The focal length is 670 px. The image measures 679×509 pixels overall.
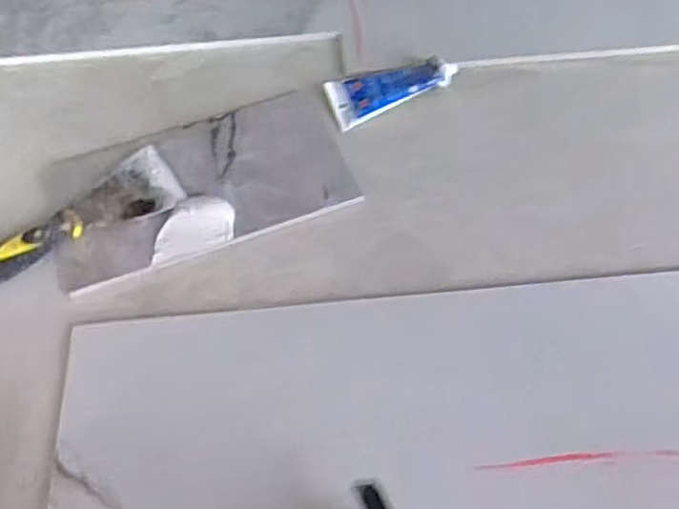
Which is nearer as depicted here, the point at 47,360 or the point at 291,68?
the point at 47,360

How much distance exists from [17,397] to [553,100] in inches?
22.22

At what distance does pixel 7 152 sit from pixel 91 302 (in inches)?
7.67

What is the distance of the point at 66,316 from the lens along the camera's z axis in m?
0.565

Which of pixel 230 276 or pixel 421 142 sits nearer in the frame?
pixel 230 276

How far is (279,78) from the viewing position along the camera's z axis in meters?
0.701

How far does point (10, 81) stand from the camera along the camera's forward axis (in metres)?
0.707

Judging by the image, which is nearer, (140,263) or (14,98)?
(140,263)

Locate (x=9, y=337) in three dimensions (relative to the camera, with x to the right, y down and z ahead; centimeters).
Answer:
(-27.4, 6.9, 55.4)

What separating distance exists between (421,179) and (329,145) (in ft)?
0.318

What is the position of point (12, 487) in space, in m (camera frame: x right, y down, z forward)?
(-0.246, 0.175, 0.503)

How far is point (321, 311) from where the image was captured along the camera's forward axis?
58.8 centimetres

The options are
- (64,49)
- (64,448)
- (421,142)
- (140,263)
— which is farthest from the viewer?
(64,49)

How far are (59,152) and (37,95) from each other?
0.291 ft

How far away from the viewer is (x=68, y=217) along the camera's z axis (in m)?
0.596

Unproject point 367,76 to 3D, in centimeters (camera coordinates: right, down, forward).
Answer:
(2.9, -18.3, 68.7)

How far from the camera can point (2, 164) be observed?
64.3cm

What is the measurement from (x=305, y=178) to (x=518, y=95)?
0.774 ft

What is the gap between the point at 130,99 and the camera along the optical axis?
689 millimetres

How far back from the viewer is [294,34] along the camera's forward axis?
0.726 meters

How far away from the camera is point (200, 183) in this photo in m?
0.632

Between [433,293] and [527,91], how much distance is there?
242 millimetres

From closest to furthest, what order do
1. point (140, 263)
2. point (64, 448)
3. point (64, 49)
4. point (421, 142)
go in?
point (64, 448), point (140, 263), point (421, 142), point (64, 49)
